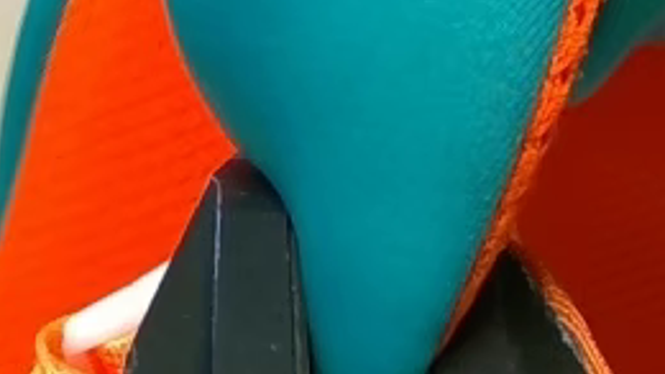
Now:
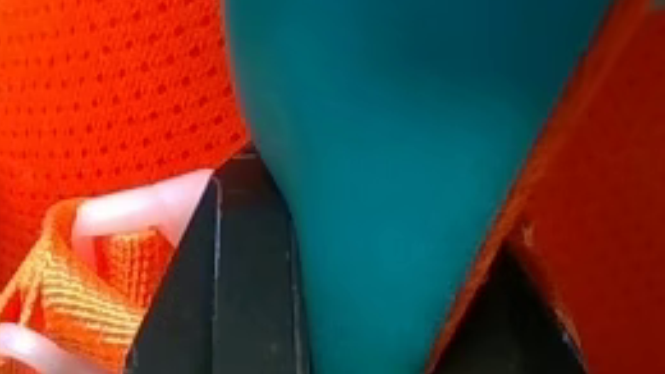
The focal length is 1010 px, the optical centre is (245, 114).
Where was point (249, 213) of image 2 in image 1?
on the gripper
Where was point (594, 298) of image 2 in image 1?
out of view
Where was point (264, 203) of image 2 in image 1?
on the gripper
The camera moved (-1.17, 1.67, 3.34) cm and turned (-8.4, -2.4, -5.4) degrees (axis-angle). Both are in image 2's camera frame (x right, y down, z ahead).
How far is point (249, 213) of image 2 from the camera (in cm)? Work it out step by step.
In image 1: it moves with the camera, so can't triangulate
Depth ≈ 10.3 cm
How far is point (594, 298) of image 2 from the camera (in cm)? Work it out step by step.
In image 1: out of view, so can't triangulate
Depth ≈ 13.6 cm
